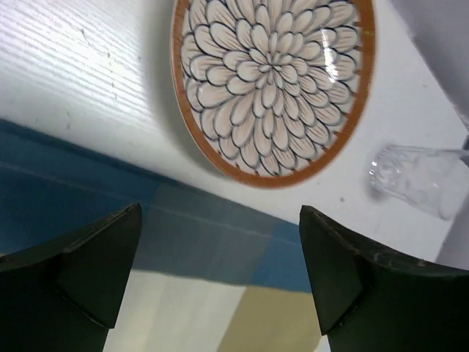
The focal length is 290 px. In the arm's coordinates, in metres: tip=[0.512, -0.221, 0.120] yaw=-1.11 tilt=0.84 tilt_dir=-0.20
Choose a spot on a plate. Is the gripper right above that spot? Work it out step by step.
Plate: at (272, 88)
Spot straight below the gripper: (154, 174)
Offset right in the picture ≈ 0.112 m
Offset up in the picture ≈ 0.067 m
Picture right, in the arm's axes = (cos(yaw), sin(yaw)) = (cos(-1.11), sin(-1.11)) = (0.445, -0.896)
Picture up, in the arm's axes = (-sin(yaw), cos(yaw)) = (0.896, 0.445)
Move = offset right · picture right + offset up · picture up = 0.112 · (0.445, -0.896) + 0.067 · (0.896, 0.445) = (0.110, -0.071) m
New position = tip + move = (0.512, -0.221) + (0.110, -0.071) = (0.622, -0.292) m
Length of the move = √(0.110² + (-0.071)²) = 0.131 m
Lined up (within 0.02 m)? 0.131 ≥ 0.02, so no
